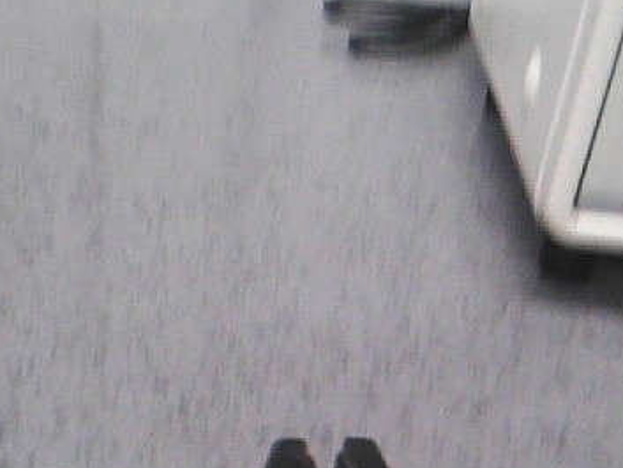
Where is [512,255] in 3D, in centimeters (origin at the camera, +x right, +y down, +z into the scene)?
(6.9, 0.7, 29.7)

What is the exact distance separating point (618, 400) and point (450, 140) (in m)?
0.17

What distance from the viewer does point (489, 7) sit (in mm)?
380

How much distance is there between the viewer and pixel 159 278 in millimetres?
266

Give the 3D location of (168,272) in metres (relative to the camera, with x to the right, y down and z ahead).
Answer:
(-0.044, 0.012, 0.268)

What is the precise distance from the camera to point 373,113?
403 millimetres

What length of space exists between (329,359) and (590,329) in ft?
0.27

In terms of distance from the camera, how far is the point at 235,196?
1.038ft

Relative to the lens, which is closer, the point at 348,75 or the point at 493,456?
the point at 493,456

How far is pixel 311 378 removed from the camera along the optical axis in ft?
0.75

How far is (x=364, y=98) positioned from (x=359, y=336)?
0.20 m

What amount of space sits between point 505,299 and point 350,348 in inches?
2.35

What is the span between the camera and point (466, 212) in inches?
12.68

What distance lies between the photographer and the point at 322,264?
0.28 meters

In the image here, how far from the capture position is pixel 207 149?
35.0cm

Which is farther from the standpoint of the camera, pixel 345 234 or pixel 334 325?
pixel 345 234

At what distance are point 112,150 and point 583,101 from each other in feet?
0.60

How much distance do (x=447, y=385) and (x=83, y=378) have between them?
95 mm

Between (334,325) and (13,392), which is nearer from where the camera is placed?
(13,392)

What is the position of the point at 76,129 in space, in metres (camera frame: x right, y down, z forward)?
(-0.095, -0.042, 0.355)

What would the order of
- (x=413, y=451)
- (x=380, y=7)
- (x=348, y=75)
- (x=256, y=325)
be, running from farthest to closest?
1. (x=380, y=7)
2. (x=348, y=75)
3. (x=256, y=325)
4. (x=413, y=451)

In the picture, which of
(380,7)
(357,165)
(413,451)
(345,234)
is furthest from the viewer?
(380,7)

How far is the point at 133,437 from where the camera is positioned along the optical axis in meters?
0.20
